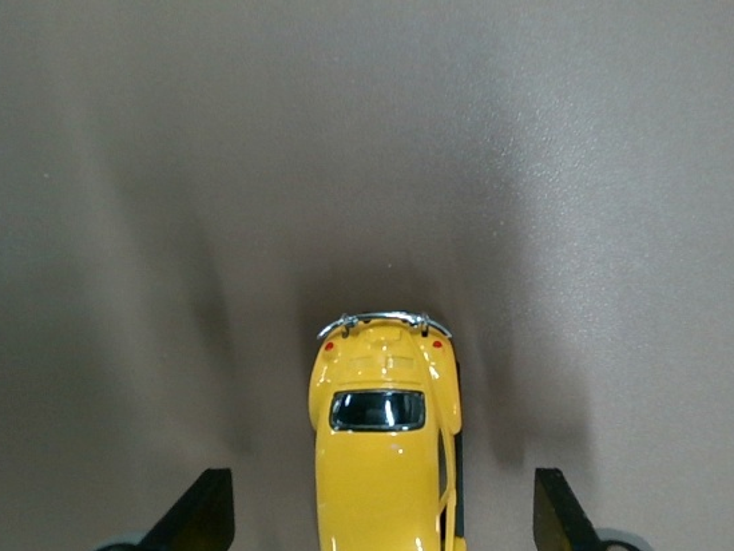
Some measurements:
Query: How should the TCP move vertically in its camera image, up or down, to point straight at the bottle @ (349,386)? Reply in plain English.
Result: No bottle in view, so I can't say.
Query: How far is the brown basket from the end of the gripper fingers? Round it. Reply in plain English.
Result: No brown basket in view, so I can't say.
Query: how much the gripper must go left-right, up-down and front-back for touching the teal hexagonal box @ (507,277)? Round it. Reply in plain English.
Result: I can't find the teal hexagonal box in this picture.
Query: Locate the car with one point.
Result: (385,479)
